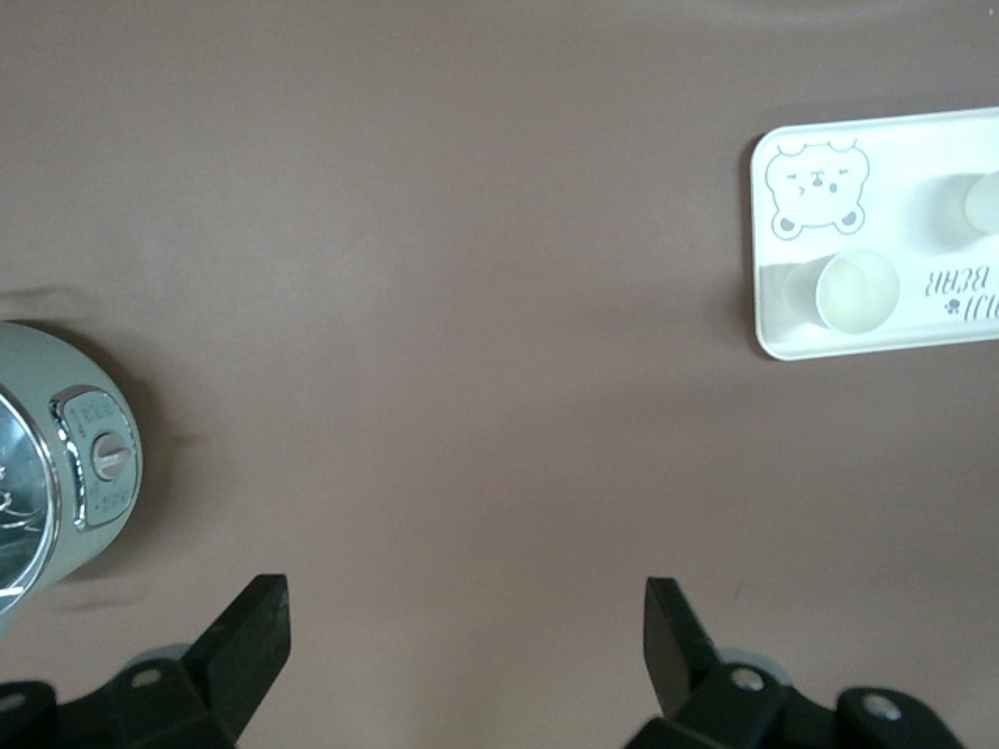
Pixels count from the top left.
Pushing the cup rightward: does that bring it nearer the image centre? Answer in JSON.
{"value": "no"}
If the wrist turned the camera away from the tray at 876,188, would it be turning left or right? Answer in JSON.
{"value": "left"}
